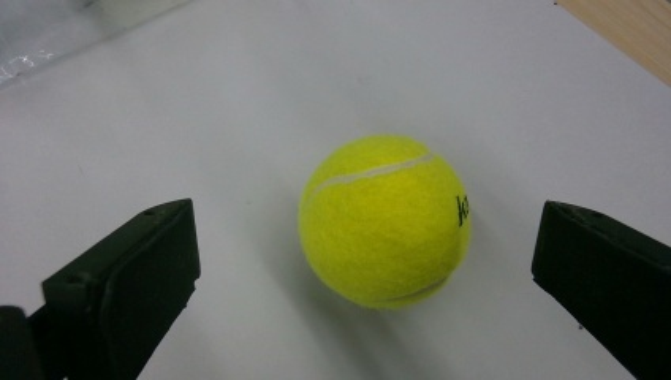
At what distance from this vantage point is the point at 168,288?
7.3cm

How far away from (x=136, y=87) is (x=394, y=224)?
17.6 cm

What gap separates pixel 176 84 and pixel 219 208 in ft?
0.271

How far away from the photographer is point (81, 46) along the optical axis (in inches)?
8.20

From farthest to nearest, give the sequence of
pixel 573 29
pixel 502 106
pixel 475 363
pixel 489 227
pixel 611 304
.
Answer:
pixel 573 29 → pixel 502 106 → pixel 489 227 → pixel 475 363 → pixel 611 304

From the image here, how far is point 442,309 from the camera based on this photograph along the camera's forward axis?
0.511 ft

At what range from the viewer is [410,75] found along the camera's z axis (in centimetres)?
20.3

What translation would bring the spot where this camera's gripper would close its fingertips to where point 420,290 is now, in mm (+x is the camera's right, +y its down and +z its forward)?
(20, 27, 2)

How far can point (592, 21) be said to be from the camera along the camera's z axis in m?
0.245

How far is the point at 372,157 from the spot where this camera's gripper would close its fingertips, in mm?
18

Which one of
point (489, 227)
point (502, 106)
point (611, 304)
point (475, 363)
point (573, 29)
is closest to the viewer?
point (611, 304)

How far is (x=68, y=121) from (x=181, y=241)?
166 millimetres

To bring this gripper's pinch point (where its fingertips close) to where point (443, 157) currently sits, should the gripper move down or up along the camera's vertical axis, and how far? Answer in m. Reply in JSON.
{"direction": "up", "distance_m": 0.024}

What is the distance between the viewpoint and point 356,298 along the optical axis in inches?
4.70

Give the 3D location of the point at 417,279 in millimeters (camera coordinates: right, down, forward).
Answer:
(26, 29, 109)

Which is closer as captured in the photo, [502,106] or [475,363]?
[475,363]

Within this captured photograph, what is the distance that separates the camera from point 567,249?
79 mm

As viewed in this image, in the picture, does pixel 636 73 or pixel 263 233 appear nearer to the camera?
pixel 263 233

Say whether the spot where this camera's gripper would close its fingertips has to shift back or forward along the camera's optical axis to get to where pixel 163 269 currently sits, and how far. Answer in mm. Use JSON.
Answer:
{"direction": "back", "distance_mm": 41}

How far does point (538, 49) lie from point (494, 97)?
0.160 ft

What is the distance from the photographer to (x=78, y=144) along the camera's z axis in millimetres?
184

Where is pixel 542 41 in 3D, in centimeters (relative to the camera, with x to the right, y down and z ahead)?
(12.9, -9.2, 21.3)

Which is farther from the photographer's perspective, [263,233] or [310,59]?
[310,59]

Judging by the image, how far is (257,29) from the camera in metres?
0.214

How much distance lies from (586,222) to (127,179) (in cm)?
19.3

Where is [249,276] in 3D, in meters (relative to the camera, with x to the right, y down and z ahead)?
(-0.040, 0.040, 0.160)

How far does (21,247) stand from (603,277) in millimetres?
227
